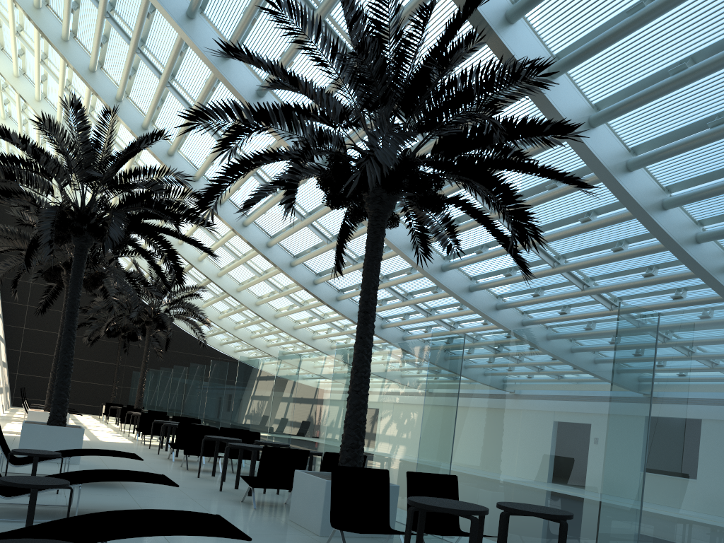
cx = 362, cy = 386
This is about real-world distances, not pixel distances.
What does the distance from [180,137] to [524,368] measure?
44.6 ft

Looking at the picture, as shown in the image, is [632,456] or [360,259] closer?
[632,456]

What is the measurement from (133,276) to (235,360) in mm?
21230

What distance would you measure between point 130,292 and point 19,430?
4.94 meters

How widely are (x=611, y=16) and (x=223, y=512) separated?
30.9m

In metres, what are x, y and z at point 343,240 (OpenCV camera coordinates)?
(-0.30, -2.30, 9.75)

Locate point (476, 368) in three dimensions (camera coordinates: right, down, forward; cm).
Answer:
(144, -23, 772)

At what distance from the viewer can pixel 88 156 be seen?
1100cm

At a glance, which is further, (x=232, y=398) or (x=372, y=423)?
(x=232, y=398)

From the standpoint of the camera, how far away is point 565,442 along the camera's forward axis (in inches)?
247

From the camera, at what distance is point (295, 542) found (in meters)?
6.59

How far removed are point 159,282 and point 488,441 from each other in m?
19.8

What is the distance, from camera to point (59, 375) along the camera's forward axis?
37.6ft

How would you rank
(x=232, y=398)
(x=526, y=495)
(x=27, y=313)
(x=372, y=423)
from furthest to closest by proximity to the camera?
1. (x=27, y=313)
2. (x=232, y=398)
3. (x=372, y=423)
4. (x=526, y=495)

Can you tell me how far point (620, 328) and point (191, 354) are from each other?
33981mm

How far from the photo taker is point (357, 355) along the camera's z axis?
7928 millimetres

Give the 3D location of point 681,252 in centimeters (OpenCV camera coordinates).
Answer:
(526, -221, 1014)

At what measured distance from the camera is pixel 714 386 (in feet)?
16.3

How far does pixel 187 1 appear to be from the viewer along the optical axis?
12.3 meters

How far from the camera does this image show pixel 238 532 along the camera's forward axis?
15.0 feet

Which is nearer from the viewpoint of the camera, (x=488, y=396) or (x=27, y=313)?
(x=488, y=396)

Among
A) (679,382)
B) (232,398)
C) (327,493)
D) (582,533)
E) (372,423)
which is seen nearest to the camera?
(679,382)

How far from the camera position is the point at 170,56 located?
45.7ft
